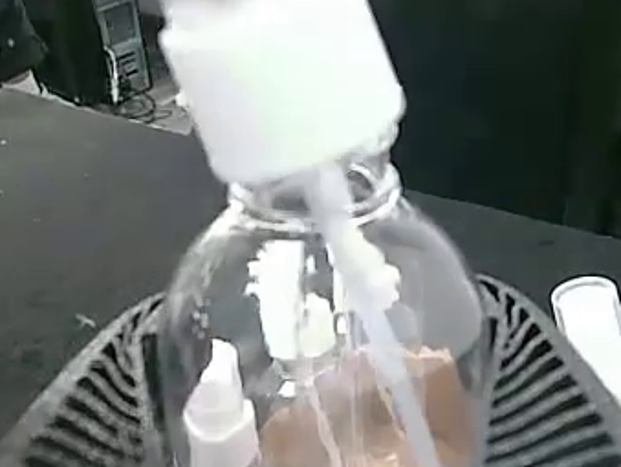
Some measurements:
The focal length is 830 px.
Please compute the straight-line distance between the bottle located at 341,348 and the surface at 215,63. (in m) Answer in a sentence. The estimated distance from the surface at 215,63 to the bottle located at 341,348 is 0.040 m.
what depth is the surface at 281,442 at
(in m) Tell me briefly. The depth of the surface at 281,442 is 0.113 m.
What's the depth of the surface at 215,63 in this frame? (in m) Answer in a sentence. The distance between the lens and the surface at 215,63 is 0.096 m.
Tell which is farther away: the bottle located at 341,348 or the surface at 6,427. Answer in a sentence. Given the bottle located at 341,348 and the surface at 6,427, the farther one from the lens is the surface at 6,427.
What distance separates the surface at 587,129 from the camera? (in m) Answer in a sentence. From the lens, the surface at 587,129 is about 0.708 m away.
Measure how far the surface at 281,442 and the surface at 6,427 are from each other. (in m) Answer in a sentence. The segment joining the surface at 281,442 and the surface at 6,427 has a length of 0.324 m.
